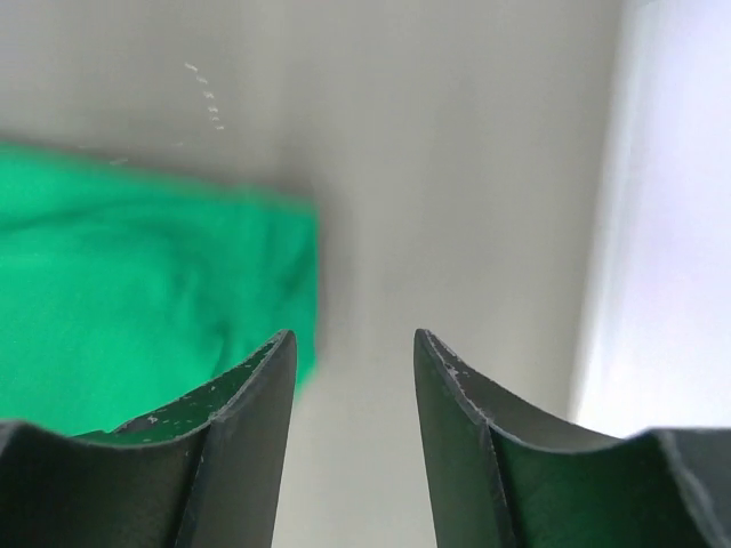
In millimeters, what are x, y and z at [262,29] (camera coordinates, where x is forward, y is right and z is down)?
(201, -47, -113)

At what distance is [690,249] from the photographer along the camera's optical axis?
0.256m

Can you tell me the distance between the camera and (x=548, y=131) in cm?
24.4

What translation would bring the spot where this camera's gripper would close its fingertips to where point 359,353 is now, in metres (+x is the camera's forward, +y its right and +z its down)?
(0.082, 0.001, 0.019)

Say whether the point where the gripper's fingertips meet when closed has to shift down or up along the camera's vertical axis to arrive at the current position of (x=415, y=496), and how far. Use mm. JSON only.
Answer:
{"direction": "down", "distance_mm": 102}

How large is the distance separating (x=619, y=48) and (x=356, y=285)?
0.201 meters

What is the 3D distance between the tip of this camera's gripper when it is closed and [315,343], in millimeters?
79

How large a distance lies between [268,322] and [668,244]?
24.0 cm

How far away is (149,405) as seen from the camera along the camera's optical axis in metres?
0.201

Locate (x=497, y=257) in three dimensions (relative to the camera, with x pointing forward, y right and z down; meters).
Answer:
(0.245, 0.072, -0.011)

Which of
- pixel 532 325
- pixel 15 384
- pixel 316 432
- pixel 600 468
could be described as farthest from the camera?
pixel 532 325

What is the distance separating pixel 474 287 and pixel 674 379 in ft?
0.440

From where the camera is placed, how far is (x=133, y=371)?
197 millimetres

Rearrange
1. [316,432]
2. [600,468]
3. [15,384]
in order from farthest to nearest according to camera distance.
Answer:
[316,432] > [15,384] > [600,468]

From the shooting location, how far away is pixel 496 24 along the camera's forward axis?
22.9 cm

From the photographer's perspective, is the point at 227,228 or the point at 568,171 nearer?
the point at 227,228

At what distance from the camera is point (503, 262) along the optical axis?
0.246 metres

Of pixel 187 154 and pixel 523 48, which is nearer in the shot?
pixel 187 154

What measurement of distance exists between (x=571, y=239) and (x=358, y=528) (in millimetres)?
201

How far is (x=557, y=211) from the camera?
0.251 meters

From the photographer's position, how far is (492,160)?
0.778 ft

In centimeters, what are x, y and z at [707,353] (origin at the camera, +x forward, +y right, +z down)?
(24.2, 18.8, 4.1)

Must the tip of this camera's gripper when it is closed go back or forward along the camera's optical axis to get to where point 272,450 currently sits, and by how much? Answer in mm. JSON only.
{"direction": "back", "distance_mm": 42}

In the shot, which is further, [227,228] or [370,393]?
[370,393]

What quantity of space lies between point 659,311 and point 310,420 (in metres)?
0.219

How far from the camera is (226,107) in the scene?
20.1 cm

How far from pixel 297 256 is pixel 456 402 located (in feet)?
0.447
